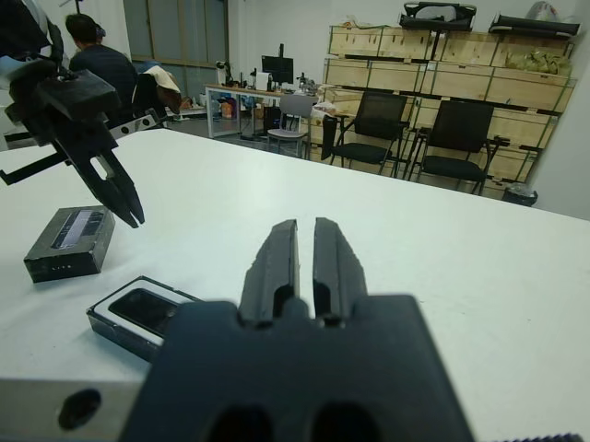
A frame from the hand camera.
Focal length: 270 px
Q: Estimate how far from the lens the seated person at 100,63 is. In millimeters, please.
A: 1962 mm
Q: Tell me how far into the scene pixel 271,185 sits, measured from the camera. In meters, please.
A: 0.532 m
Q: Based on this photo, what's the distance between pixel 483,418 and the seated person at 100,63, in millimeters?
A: 2775 mm
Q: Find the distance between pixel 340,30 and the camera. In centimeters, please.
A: 321.3 cm
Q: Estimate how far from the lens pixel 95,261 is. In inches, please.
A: 10.3 in
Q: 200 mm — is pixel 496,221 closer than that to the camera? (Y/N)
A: N
